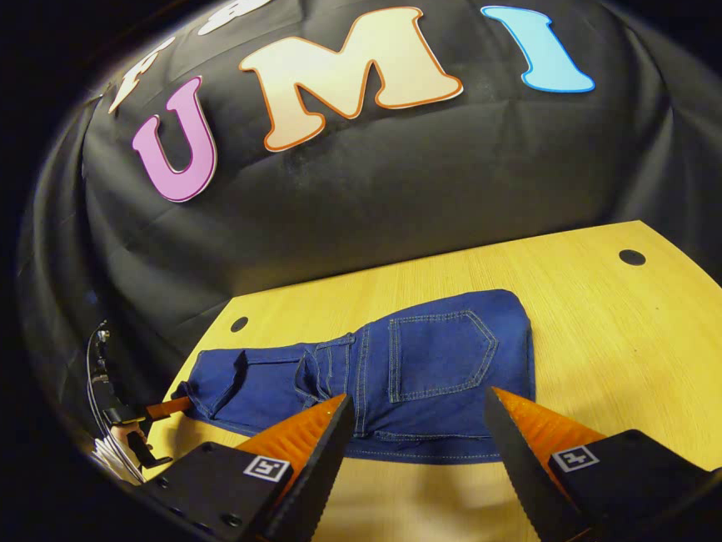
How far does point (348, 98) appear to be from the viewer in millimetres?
392

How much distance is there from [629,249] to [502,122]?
1.235 ft

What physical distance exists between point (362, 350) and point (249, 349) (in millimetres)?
294

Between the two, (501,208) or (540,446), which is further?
(501,208)

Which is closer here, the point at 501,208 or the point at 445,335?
the point at 445,335

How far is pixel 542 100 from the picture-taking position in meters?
0.31

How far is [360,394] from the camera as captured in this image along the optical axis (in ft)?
0.87

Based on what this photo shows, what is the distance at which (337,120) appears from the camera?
42.1 cm

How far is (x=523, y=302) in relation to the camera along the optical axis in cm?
35.4

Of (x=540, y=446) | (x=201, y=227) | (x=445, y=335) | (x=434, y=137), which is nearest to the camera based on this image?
(x=540, y=446)

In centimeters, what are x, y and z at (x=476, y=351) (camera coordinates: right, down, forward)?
(12.3, 9.9, 25.6)

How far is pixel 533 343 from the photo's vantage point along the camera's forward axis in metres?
0.28

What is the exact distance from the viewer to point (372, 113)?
40.5 cm

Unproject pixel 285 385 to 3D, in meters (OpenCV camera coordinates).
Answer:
(-0.134, 0.209, 0.392)

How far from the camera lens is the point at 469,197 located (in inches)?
18.28

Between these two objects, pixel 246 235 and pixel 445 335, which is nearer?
pixel 445 335

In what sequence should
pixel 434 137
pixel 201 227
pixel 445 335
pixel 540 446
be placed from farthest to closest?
pixel 201 227
pixel 434 137
pixel 445 335
pixel 540 446

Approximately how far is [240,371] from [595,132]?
2.891 ft

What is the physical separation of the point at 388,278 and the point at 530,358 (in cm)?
35.1

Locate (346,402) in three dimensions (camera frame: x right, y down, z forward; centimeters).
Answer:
(-1.2, 8.2, 13.3)

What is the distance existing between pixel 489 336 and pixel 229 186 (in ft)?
1.96

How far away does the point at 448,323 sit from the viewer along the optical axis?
303 mm

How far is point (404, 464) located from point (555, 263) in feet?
1.46
